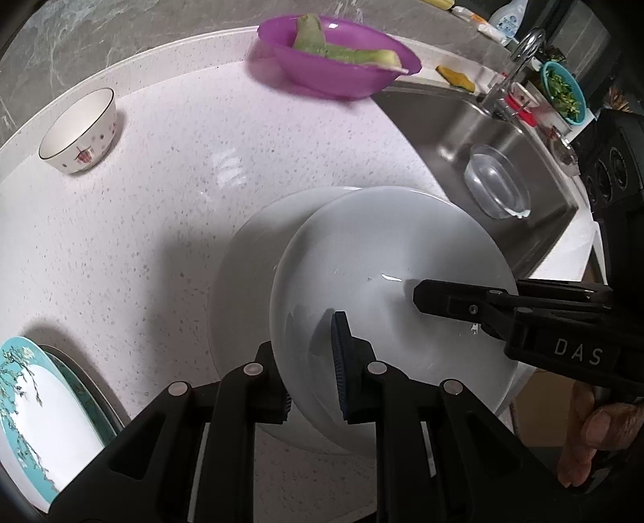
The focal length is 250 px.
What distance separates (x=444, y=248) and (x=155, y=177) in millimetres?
254

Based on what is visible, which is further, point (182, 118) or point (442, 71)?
point (442, 71)

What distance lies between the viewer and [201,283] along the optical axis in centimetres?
17.1

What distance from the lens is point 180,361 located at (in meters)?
0.149

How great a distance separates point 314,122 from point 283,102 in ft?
0.170

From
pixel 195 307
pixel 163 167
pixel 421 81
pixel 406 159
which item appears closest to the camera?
pixel 195 307

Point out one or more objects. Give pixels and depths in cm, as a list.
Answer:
- white plate [246,258]: 16.0 cm
- counter [161,209]: 18.4 cm

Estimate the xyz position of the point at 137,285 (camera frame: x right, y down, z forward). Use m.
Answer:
(-0.141, 0.020, 0.160)

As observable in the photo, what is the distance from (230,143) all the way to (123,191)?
0.120 metres

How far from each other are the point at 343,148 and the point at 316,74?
0.088 meters

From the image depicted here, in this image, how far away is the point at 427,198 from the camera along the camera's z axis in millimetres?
143

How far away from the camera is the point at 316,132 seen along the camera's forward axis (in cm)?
24.4

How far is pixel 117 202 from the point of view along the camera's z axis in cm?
17.8

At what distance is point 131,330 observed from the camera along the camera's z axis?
147 mm

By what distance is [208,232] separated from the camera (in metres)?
0.186

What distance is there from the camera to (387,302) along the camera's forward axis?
148 mm

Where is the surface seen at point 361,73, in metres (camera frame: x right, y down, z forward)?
(0.048, -0.191, 0.200)

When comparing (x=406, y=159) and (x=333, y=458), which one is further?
(x=406, y=159)
